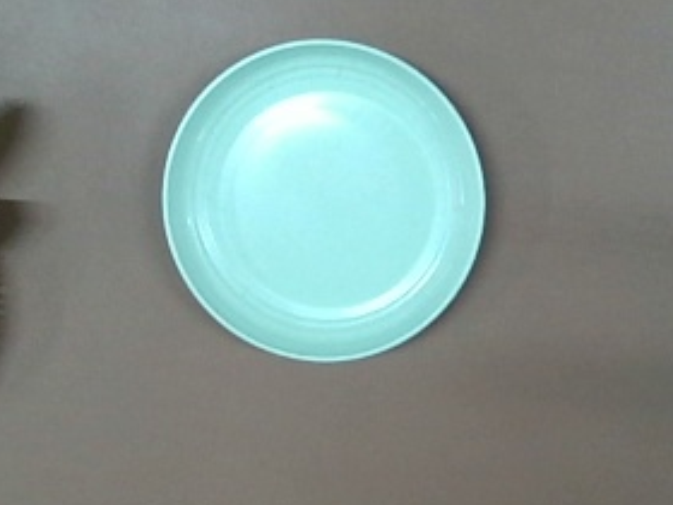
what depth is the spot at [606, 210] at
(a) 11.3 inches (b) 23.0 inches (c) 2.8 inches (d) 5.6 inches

b

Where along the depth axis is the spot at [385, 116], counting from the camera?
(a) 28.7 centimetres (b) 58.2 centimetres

b

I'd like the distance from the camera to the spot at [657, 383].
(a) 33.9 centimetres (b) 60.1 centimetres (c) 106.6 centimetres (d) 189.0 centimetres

b

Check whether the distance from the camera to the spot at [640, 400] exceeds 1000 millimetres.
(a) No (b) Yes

a

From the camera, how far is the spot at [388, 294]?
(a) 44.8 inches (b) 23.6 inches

b

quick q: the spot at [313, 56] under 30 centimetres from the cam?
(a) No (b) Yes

a

